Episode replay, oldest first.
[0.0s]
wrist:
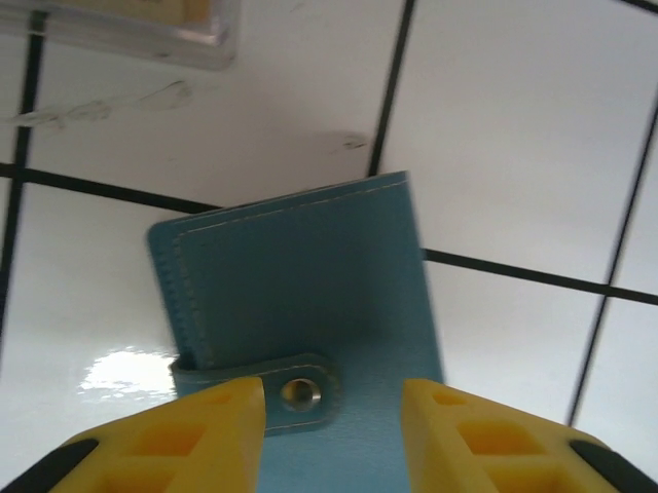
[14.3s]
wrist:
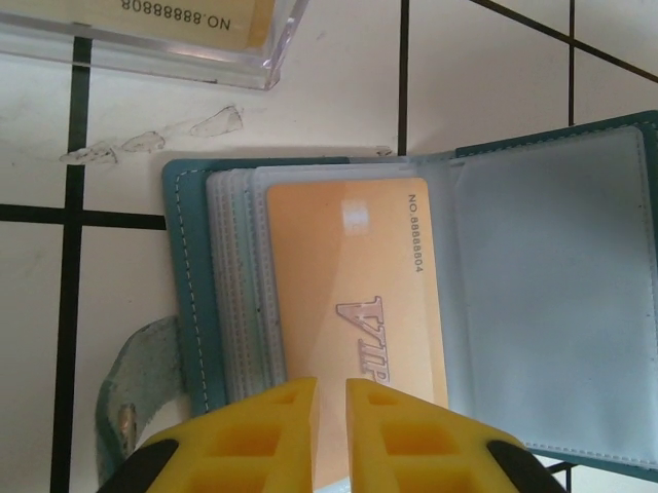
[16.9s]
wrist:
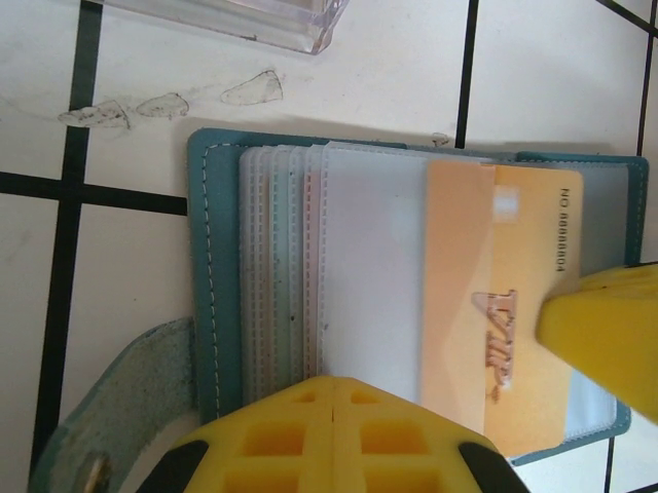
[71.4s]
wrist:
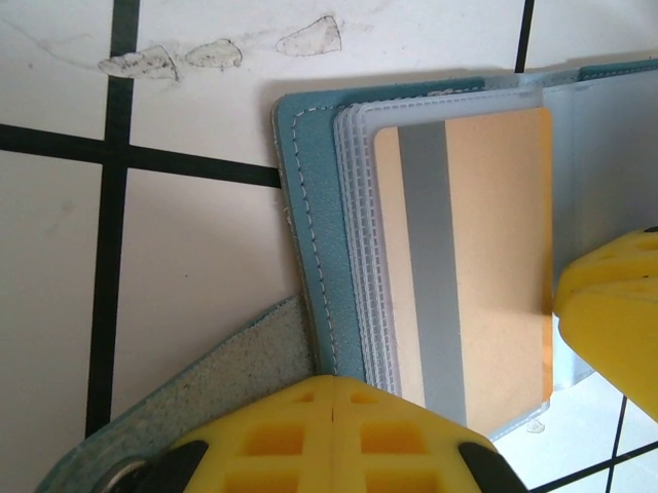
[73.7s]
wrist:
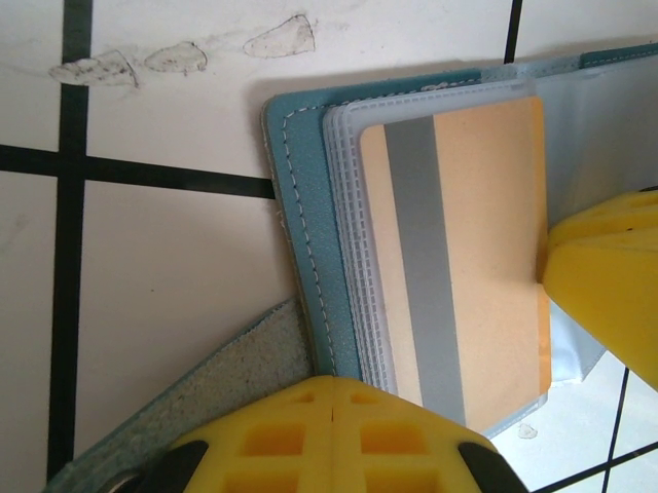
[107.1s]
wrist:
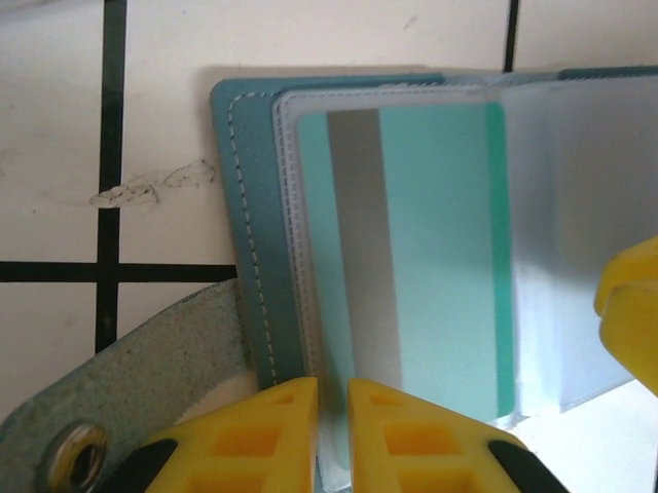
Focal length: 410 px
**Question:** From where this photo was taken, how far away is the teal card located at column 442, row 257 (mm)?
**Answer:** 100 mm

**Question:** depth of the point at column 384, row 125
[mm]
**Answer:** 91 mm

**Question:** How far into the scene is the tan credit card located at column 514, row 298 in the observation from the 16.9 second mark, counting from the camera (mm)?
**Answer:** 116 mm

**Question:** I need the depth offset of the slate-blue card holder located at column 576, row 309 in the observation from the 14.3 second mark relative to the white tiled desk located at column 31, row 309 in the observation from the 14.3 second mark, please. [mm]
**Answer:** 25 mm

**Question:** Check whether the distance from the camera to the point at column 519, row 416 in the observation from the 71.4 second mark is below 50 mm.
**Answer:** nope

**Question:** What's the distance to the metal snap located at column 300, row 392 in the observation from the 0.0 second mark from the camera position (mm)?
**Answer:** 117 mm

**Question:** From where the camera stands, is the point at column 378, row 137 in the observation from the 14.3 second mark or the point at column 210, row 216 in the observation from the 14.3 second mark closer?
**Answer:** the point at column 210, row 216 in the observation from the 14.3 second mark

